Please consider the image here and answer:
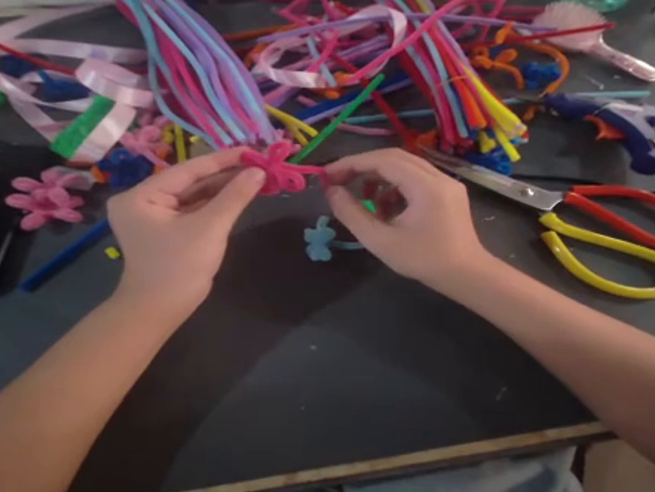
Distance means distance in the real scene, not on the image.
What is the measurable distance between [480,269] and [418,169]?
0.085 metres

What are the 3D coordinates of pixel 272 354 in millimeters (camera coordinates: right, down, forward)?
(-34, 89, 296)

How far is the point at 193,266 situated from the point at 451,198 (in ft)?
0.503

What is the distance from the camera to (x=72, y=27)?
544mm

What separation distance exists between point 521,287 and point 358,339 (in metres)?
0.109

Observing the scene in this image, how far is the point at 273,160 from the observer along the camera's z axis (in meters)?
0.271

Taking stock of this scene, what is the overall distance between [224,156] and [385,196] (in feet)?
0.376

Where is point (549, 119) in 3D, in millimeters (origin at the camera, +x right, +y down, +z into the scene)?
(200, -152, 402)

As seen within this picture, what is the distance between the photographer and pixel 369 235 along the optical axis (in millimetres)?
274

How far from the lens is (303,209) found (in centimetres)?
34.6

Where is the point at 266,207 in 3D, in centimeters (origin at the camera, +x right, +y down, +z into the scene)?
(-4.6, -4.0, 35.3)

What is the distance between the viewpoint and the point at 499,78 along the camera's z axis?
45.3 cm

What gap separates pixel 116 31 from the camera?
0.525 meters

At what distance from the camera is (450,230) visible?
0.265 metres

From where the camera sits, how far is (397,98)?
16.68 inches

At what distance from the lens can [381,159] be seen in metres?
0.274

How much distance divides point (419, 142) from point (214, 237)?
0.705 ft
